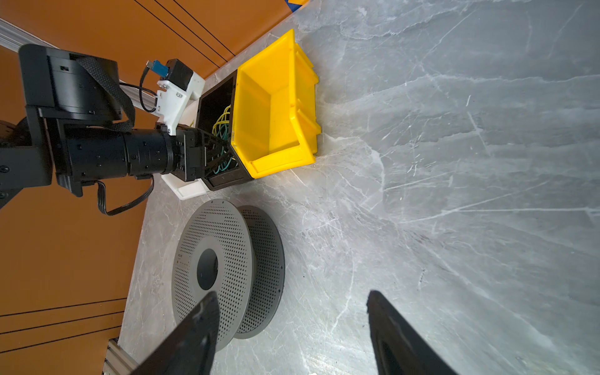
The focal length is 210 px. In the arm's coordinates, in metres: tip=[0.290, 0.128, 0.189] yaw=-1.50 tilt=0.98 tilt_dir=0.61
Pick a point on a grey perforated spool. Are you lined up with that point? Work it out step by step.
Grey perforated spool: pixel (269, 275)
Where the gripper would land if lowered vertically: (389, 274)
Offset right in the picture ~ -0.174 m
Offset up in the picture ~ -0.006 m
Picture right, in the arm's axes = (cos(yaw), sin(yaw)) = (cos(-1.50), sin(-1.50)) = (0.071, -0.997)
Picture up, in the arm's axes = (-sin(yaw), cos(yaw)) = (0.997, 0.071)
Move = offset right * picture right + offset up * picture up = -0.174 * (0.071, -0.997) + (-0.006) * (0.997, 0.071) = (-0.018, 0.173) m
New position = tip + move = (0.290, 0.128) + (-0.018, 0.173) = (0.272, 0.301) m
Length of the move = sqrt((-0.018)**2 + 0.173**2) = 0.174 m
Lined up (within 0.02 m)? 0.174 >= 0.02, so no
